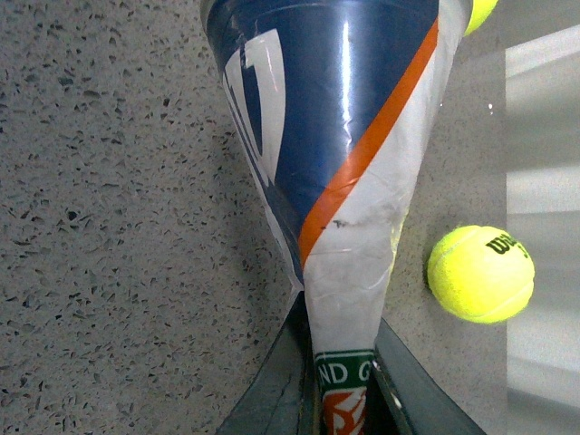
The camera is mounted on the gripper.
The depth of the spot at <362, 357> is 7 cm.
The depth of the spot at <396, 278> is 24 cm.
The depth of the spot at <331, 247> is 6 cm.
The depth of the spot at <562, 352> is 36 cm.
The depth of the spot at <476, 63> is 35 cm.
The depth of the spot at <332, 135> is 6 cm.
